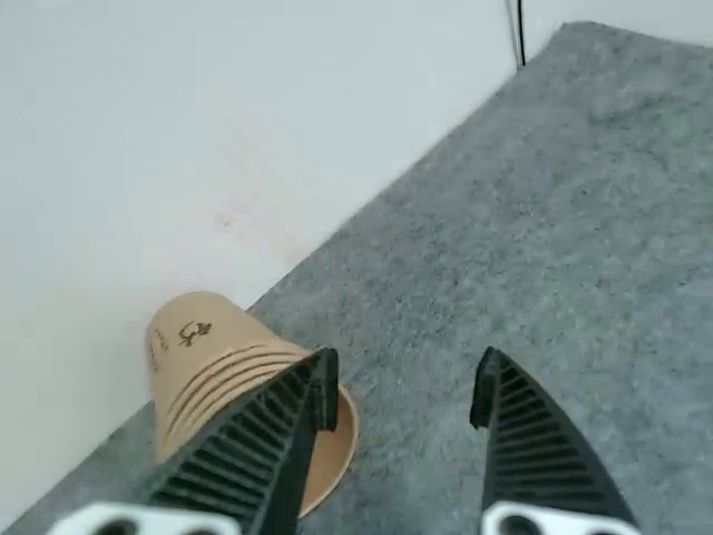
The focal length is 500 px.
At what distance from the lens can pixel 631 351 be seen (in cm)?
20.4

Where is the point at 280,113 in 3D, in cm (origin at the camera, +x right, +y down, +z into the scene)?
(-5.0, -8.6, 28.1)

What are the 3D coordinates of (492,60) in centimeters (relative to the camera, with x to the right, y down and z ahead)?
(8.6, -14.4, 35.1)

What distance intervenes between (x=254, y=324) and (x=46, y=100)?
0.438ft

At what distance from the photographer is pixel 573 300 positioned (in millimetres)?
229

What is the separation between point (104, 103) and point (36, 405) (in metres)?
0.167

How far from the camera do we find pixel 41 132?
0.732 feet

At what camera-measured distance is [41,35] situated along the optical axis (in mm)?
208

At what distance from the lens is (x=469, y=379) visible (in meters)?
0.228

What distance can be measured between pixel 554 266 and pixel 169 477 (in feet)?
0.675

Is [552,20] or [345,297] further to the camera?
[552,20]

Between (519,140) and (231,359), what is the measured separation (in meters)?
0.216

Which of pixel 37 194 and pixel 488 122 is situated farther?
pixel 488 122

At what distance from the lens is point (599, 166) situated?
0.270 m

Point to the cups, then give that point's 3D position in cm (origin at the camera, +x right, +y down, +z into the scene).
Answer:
[212, 357], at (-6.4, 3.6, 20.5)

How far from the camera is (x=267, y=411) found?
0.328ft

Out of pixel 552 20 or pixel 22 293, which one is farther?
pixel 552 20

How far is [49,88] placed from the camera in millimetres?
218
